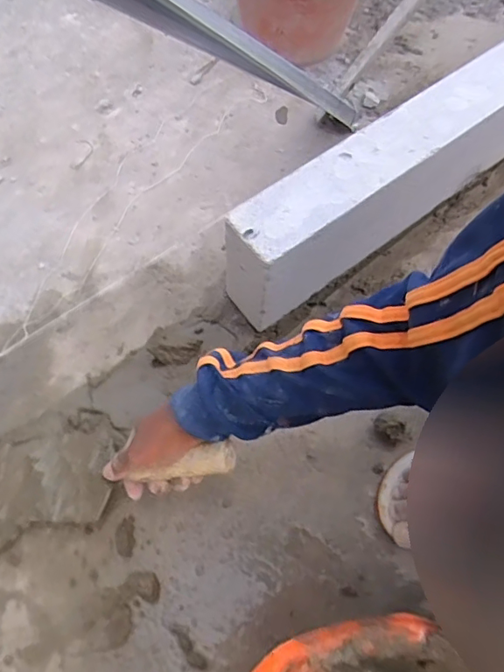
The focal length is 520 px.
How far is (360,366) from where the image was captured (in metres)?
0.399

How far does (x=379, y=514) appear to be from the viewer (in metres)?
0.643

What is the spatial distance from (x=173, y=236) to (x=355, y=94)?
1.442ft

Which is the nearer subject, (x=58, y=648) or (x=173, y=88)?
(x=58, y=648)

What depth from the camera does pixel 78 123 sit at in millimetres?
848

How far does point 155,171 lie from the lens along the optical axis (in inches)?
32.10

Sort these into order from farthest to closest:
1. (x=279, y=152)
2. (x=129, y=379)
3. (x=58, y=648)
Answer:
(x=279, y=152)
(x=129, y=379)
(x=58, y=648)

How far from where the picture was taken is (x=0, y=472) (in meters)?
0.635

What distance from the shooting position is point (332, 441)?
0.674 m

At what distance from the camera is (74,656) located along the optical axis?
1.917ft

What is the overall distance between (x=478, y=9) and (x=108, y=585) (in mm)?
1200

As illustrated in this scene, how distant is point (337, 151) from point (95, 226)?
1.305 ft

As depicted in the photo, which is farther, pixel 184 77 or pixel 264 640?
pixel 184 77

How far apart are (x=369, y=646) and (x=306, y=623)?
0.202 m

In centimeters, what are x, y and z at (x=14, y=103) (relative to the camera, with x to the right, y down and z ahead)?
(-42.3, -41.3, 86.2)

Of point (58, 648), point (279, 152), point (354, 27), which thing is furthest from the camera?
point (354, 27)

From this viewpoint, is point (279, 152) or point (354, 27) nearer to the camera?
point (279, 152)

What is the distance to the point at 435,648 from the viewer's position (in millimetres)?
424

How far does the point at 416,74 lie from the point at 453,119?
0.407 metres

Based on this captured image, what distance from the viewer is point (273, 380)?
0.456 m

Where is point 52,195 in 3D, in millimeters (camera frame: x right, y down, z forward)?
(-320, -225, 795)

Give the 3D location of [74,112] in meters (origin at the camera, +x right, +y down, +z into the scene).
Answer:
(-0.311, -0.392, 0.854)

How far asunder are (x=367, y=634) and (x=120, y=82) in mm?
890
